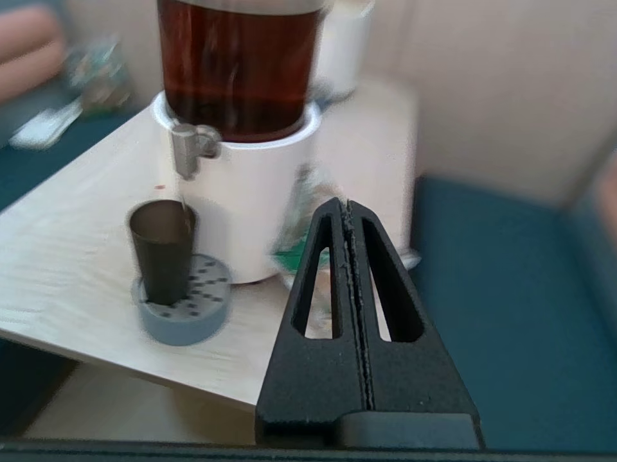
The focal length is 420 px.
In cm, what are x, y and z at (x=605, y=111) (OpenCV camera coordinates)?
(95.9, -38.5, 133.1)

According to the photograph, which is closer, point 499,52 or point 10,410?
point 10,410

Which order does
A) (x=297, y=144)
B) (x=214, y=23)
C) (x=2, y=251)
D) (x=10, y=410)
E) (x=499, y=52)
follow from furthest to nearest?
1. (x=499, y=52)
2. (x=10, y=410)
3. (x=2, y=251)
4. (x=297, y=144)
5. (x=214, y=23)

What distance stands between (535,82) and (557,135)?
21.4 centimetres

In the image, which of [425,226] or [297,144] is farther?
[425,226]

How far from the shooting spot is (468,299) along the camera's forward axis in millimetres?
1079

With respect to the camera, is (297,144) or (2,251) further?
(2,251)

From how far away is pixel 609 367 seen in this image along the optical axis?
96.1cm

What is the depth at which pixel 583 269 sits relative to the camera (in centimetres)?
122.4

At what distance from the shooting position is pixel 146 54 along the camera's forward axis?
5.161 ft

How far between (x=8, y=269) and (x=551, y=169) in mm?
1613

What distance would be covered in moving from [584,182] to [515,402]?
3.268ft

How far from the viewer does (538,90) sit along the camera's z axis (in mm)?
1338

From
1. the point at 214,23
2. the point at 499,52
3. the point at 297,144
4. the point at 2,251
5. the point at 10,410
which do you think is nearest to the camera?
the point at 214,23

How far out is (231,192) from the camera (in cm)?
50.8

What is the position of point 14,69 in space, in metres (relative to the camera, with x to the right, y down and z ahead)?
(-0.938, -0.515, 1.295)

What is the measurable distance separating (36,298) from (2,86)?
106.2cm

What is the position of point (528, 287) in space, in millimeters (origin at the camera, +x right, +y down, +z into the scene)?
(607, 155, 1141)

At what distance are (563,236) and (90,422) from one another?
60.73 inches

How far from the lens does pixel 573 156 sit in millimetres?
1440

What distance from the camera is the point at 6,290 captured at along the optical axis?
55.5 centimetres

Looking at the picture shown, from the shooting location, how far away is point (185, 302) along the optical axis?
0.519m

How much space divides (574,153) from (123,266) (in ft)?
4.895
